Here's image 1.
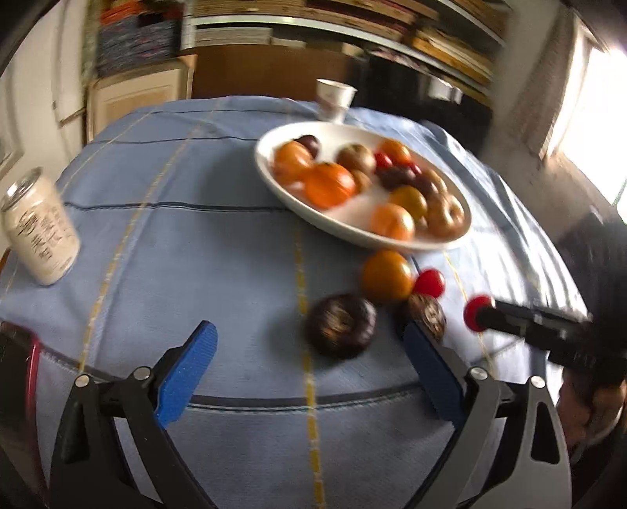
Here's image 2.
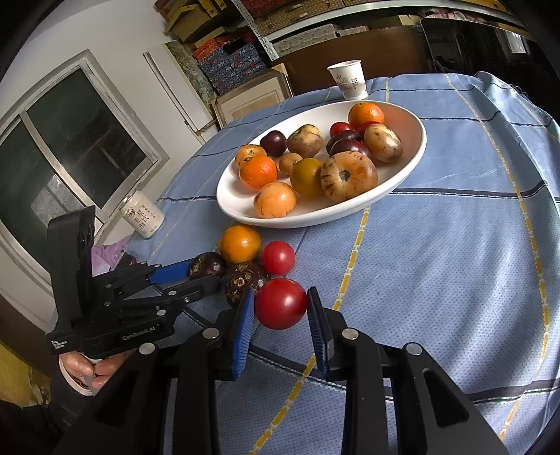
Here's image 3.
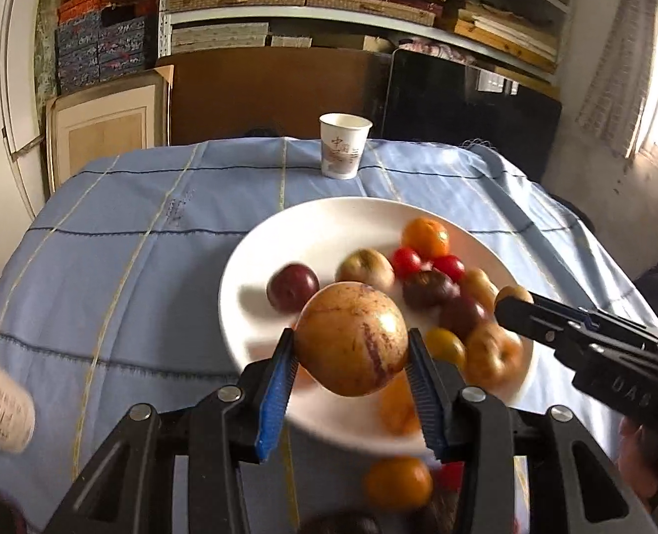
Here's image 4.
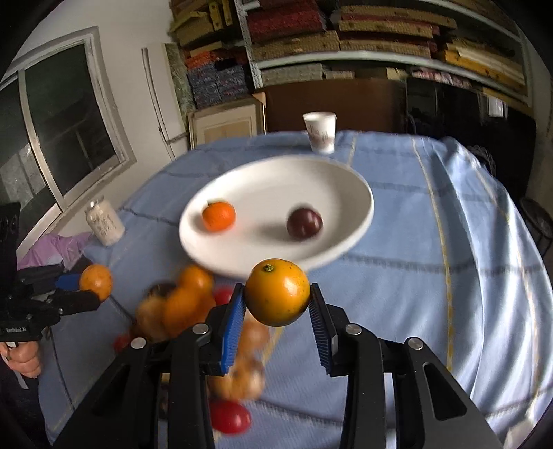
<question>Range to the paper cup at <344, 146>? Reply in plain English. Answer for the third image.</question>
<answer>The paper cup at <344, 146> is at a depth of 39.6 centimetres.</answer>
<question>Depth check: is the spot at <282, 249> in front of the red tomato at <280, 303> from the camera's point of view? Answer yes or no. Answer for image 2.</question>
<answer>no</answer>
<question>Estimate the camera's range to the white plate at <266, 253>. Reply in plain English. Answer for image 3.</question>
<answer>In camera coordinates, the white plate at <266, 253> has a depth of 26.5 centimetres.</answer>
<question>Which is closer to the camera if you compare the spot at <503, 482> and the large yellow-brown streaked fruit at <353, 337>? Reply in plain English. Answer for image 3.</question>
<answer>Of the spot at <503, 482> and the large yellow-brown streaked fruit at <353, 337>, nearest the camera position is the spot at <503, 482>.</answer>
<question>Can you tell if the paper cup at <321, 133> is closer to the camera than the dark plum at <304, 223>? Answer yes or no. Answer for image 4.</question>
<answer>no</answer>
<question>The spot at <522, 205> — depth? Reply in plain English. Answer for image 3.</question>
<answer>The depth of the spot at <522, 205> is 43.7 centimetres.</answer>
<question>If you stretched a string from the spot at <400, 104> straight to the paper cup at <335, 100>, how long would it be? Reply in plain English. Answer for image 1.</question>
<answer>The actual distance between the spot at <400, 104> and the paper cup at <335, 100> is close to 95.4 centimetres.</answer>
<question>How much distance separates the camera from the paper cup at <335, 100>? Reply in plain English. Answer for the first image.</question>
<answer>The distance from the camera to the paper cup at <335, 100> comes out to 39.1 centimetres.</answer>
